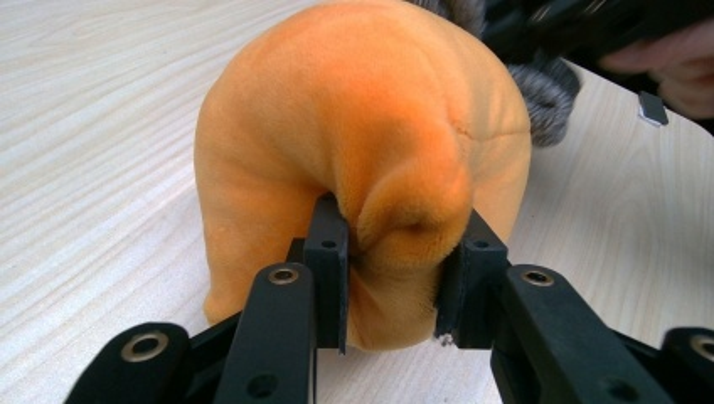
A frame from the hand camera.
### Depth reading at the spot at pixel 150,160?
19.4 cm

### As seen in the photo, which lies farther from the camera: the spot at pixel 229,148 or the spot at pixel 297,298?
the spot at pixel 229,148

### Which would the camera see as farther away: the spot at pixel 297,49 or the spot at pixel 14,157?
the spot at pixel 14,157

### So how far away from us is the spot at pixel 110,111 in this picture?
20.9 cm

